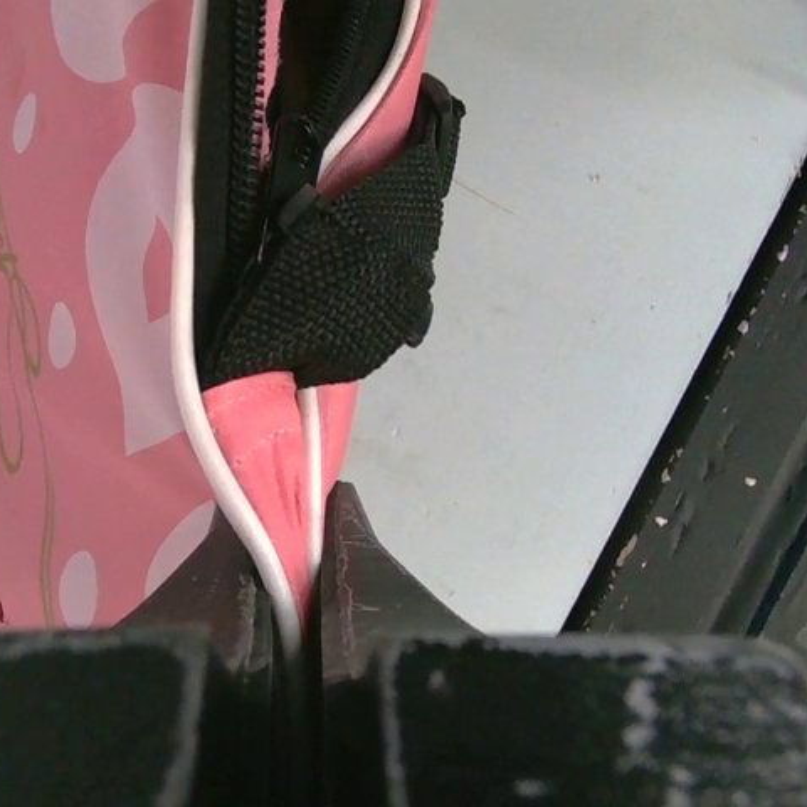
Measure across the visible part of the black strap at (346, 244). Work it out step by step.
True size ≈ 2.4 cm
Endpoints: (281, 213), (431, 286)
Size in pixels = √((431 - 281)² + (286 - 213)²) = 167 px
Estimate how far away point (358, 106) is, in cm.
11.2
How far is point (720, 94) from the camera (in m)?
0.29
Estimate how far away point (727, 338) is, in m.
0.29
